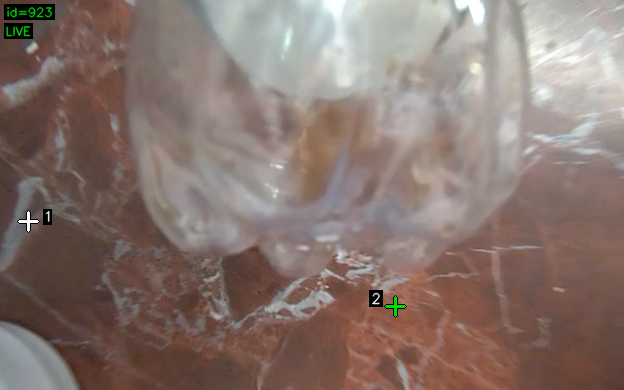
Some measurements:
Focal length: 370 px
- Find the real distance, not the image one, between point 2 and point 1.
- 16.7 cm
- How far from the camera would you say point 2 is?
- 15.7 cm
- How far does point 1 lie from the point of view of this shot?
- 17.5 cm
